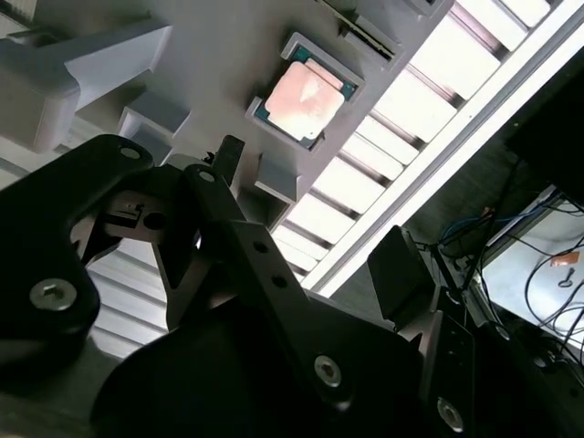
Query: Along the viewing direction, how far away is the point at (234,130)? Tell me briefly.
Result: Close to 11 in.
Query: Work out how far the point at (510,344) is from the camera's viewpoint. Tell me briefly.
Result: Approximately 4 in.
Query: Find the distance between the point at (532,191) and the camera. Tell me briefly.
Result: It's roughly 47 in from the lens.
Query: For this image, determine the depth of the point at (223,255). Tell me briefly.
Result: That's 3 in.
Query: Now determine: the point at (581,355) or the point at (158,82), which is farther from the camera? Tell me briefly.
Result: That would be the point at (581,355).
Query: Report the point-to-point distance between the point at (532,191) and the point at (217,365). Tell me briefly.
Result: Straight line: 55 in.
